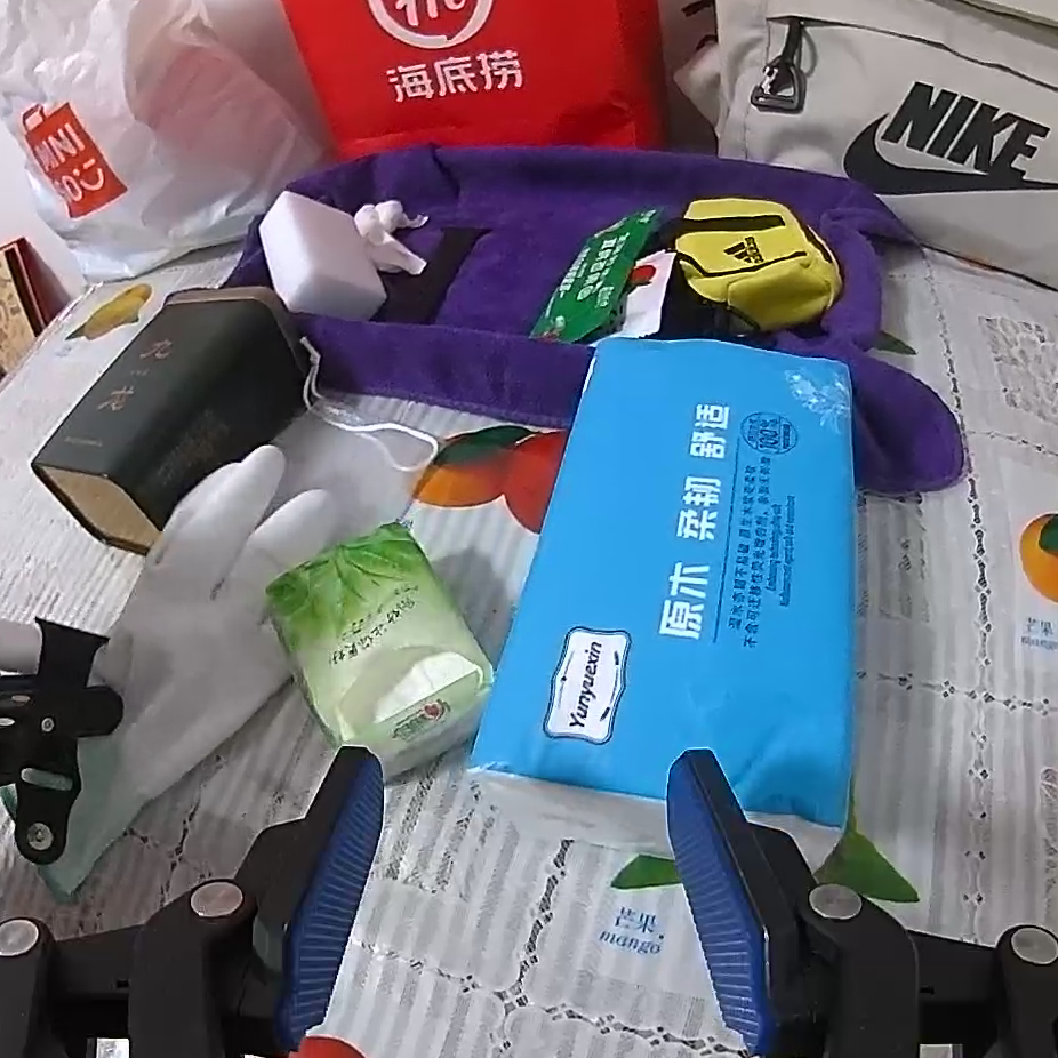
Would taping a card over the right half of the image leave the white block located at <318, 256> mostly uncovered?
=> Yes.
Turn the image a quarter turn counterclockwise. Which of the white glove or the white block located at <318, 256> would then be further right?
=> The white glove.
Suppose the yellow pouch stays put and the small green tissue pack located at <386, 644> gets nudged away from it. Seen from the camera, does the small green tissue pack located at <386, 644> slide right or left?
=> Left.
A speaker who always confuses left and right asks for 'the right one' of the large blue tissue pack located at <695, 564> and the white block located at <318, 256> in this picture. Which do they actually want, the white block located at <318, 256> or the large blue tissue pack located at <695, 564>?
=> The white block.
